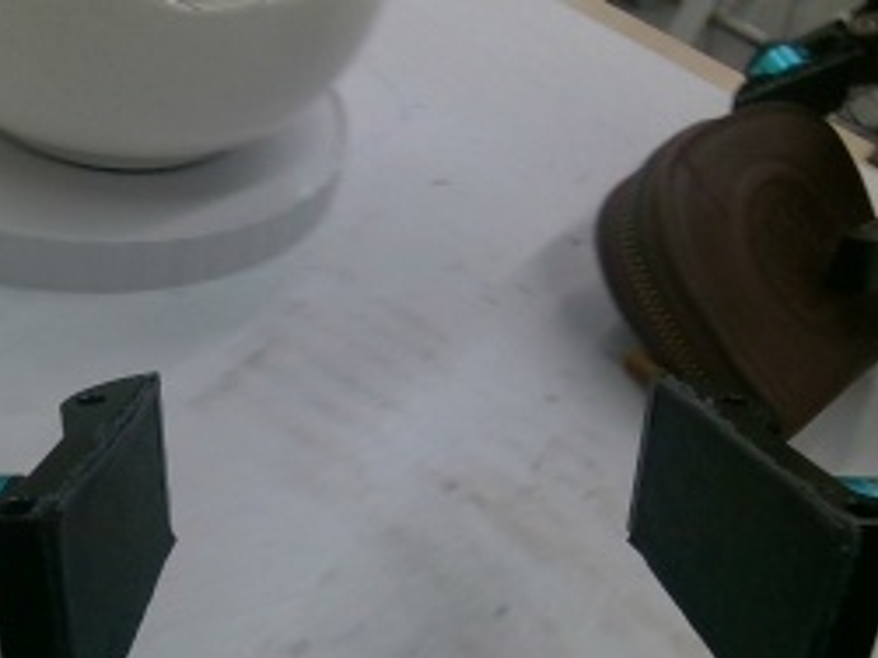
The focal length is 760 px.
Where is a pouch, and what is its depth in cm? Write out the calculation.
Position in the image: (729, 246)
Opposite edges: (674, 136), (836, 395)
Size in the image = √((836 - 674)² + (395 - 136)²) = 305 px
Actual size ≈ 8.1 cm
Depth = focal length × actual size / size in the image = 760 × 8.1 / 305 = 20.2 cm
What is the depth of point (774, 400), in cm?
18.9
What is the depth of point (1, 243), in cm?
16.9
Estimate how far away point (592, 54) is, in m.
0.390
